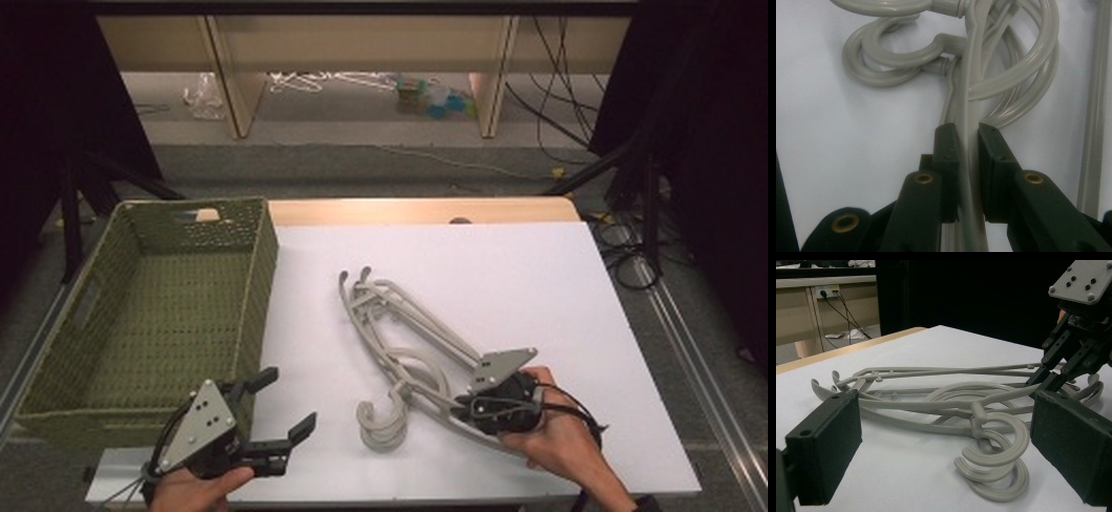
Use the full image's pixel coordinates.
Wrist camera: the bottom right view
Input: how far away is the hooks at (990, 456) from the camera in this shot
Report lengths in mm.
Output: That's 212 millimetres.
Input: Depth reading at the point at (1085, 291), in mm?
Output: Around 240 millimetres.
Input: Estimate the distance from the camera to the point at (1109, 411). Report lengths in mm.
Output: The camera is 347 millimetres from the point at (1109, 411).
Input: Is the point at (861, 332) or the point at (811, 291) the nearer one?
Output: The point at (811, 291) is closer.
Input: If you measured from the camera, would the point at (921, 303) or the point at (907, 388) be closer?
Output: The point at (907, 388) is closer.
